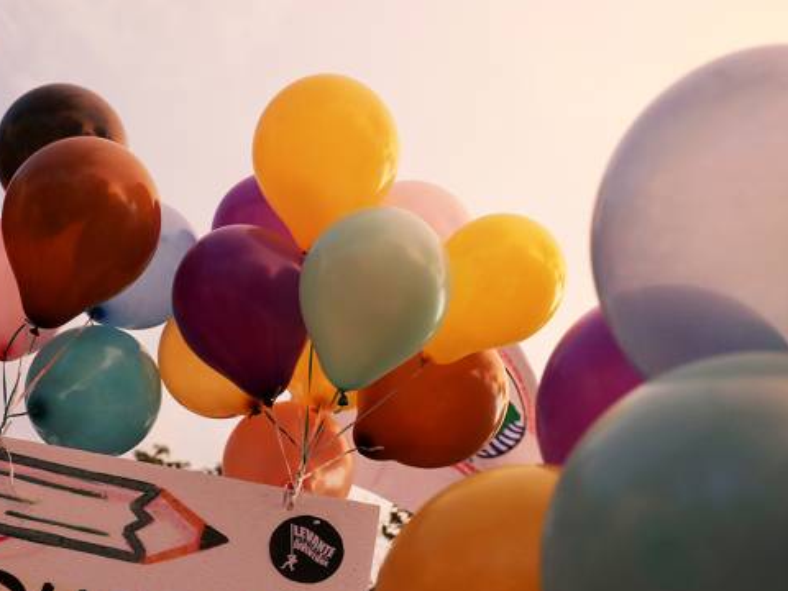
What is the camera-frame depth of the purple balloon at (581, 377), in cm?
190.8
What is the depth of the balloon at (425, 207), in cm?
330.9
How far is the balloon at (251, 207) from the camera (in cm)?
329.1
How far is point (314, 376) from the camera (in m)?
3.004
